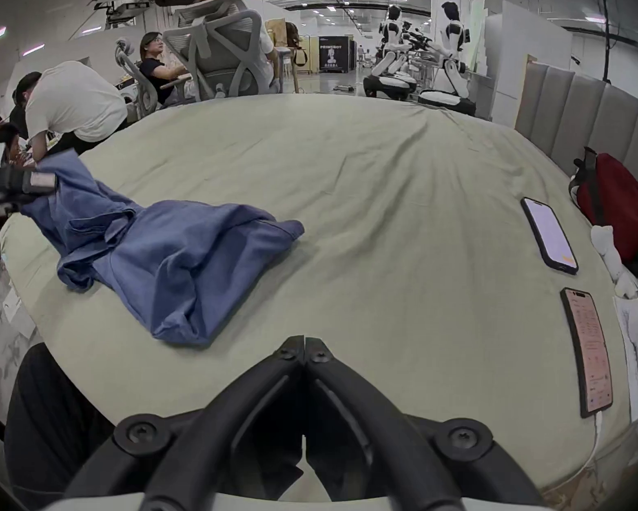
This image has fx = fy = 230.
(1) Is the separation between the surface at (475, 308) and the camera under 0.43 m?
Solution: yes
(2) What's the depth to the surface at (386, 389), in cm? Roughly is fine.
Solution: Around 15 cm.
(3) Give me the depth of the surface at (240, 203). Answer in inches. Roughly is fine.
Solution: Roughly 11 in from the viewpoint.
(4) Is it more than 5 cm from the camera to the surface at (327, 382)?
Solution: yes
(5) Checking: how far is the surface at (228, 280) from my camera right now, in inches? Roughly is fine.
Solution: I'd estimate 8 in.
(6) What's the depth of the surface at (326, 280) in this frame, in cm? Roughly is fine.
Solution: 21 cm from the camera.
